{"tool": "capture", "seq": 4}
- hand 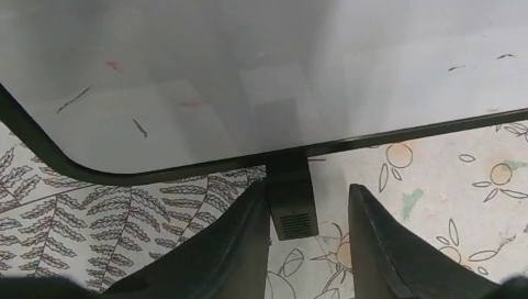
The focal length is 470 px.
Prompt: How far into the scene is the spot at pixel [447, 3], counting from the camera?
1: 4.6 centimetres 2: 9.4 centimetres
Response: 2

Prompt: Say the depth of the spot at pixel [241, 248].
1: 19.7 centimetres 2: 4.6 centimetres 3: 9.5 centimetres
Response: 3

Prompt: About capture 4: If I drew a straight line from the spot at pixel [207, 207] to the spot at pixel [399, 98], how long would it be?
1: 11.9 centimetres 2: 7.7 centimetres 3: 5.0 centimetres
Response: 2

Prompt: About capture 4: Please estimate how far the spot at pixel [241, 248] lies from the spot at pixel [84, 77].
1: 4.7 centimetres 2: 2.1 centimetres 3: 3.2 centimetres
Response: 1

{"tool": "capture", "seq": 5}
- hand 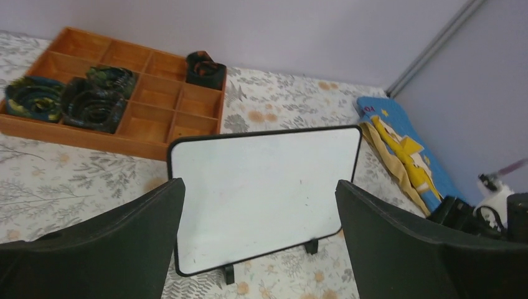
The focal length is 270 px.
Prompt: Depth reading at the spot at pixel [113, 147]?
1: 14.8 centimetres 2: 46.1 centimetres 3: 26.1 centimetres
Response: 2

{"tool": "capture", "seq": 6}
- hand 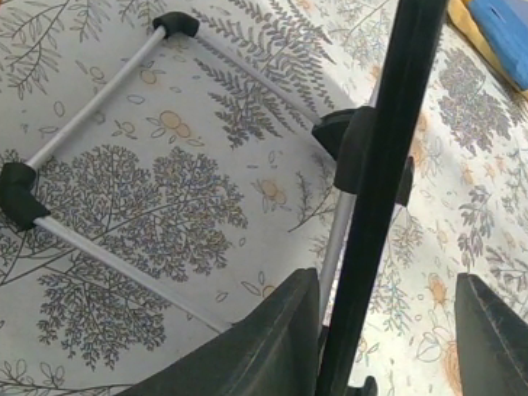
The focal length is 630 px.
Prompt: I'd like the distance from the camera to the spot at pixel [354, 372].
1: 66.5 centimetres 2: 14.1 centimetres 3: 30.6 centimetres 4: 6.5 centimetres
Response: 3

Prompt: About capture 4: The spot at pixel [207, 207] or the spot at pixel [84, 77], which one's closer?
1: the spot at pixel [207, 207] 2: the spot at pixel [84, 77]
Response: 2

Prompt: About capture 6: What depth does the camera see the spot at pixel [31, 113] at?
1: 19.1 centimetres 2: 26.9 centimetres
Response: 2

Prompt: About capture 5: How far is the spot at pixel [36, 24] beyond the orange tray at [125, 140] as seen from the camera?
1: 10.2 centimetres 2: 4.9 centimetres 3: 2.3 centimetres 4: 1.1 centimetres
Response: 1

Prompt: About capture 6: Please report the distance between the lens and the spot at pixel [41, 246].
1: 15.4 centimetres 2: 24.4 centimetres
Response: 2

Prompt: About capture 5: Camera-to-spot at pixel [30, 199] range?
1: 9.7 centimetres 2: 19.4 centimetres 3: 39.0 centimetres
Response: 3

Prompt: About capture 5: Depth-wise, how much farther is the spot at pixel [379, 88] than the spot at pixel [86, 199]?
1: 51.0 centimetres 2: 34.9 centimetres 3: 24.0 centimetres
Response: 1

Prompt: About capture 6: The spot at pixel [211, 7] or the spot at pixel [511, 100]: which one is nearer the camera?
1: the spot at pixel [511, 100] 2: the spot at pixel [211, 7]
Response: 2

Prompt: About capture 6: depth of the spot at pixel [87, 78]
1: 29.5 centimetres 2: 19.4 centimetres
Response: 1

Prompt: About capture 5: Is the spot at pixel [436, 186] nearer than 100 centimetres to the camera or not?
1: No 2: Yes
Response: 2

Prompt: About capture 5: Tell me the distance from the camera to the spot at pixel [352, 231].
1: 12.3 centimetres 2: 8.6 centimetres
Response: 1

